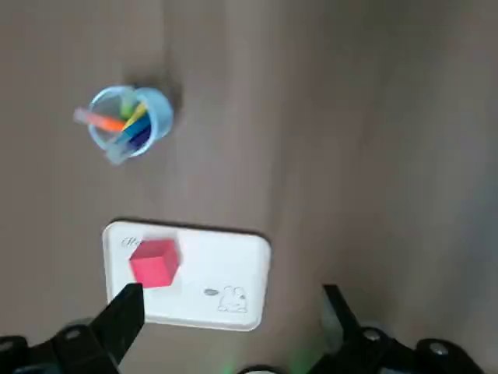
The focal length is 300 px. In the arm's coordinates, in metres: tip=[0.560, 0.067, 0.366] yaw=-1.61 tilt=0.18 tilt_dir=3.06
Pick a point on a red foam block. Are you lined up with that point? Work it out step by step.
Red foam block: pixel (153, 262)
Going straight down, the gripper lands at: (250, 155)
Error right in the picture: about -0.162 m
Error up in the picture: about -0.169 m
Picture right, in the arm's axes = (cos(yaw), sin(yaw)) = (cos(-1.61), sin(-1.61)) = (-0.039, -0.999)
Picture up, in the arm's axes = (-sin(yaw), cos(yaw)) = (0.999, -0.039)
Move = error right * picture right + error up * picture up = -0.162 * (-0.039, -0.999) + (-0.169) * (0.999, -0.039) = (-0.163, 0.168) m
New position = tip + move = (0.560, 0.067) + (-0.163, 0.168) = (0.397, 0.235) m
Distance to move = sqrt((-0.163)^2 + 0.168^2) = 0.234 m
Lined up (within 0.02 m)? 0.234 >= 0.02, so no
